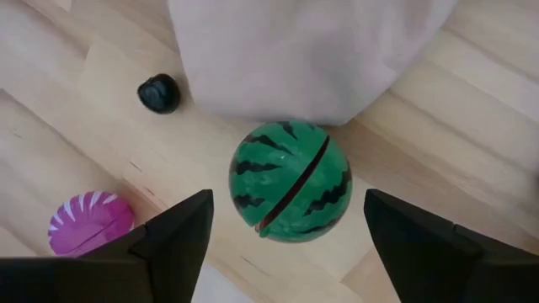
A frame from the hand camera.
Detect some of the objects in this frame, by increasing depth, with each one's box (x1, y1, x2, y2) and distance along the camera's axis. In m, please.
- green toy watermelon: [229, 121, 352, 242]; 0.122 m
- white cloth: [169, 0, 457, 125]; 0.135 m
- small black object: [137, 74, 181, 114]; 0.172 m

